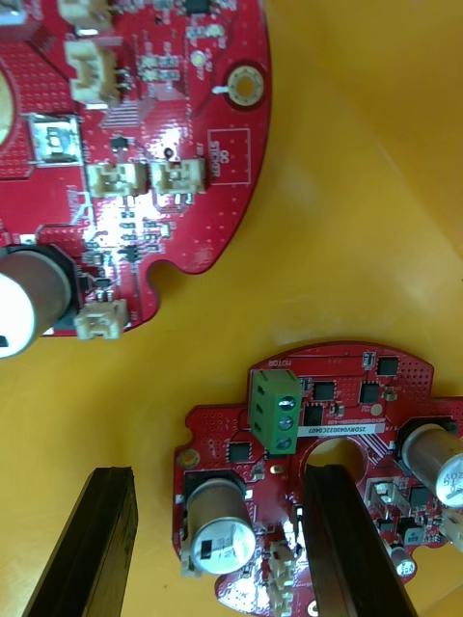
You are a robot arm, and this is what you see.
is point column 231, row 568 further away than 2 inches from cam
yes
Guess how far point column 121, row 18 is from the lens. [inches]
2.4 inches
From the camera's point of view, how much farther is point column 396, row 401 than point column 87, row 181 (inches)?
1.4 inches
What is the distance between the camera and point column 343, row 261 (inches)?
3.7 inches
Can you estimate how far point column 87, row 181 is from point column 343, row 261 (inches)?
2.4 inches
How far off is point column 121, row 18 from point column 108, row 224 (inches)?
1.3 inches
